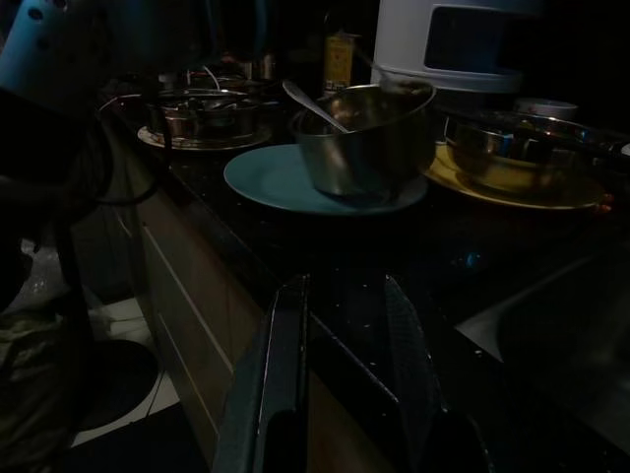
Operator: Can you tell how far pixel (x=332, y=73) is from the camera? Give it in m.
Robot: 0.904 metres
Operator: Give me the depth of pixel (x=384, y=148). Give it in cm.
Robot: 32.2 centimetres
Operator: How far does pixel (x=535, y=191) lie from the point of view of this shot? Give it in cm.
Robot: 41.1 centimetres
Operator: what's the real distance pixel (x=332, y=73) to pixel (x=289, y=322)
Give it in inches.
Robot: 35.6 inches
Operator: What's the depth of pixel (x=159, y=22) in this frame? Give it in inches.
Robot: 8.2 inches
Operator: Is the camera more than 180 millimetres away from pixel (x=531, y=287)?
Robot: yes
